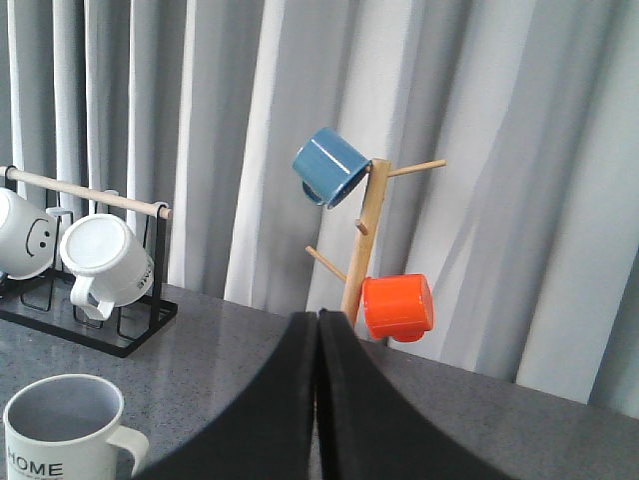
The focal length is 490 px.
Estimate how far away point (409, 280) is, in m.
0.567
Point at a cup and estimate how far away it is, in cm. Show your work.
Pixel: (110, 264)
Edges: (74, 224), (127, 304)
Size in the image = √((127 − 74)² + (304 − 224)²) = 96 px
Real size ≈ 11.4 cm
Depth = focal length × real size ÷ size in the image = 490 × 11.4 ÷ 96 = 58.2 cm
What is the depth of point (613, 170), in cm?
58.4
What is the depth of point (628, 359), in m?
0.653
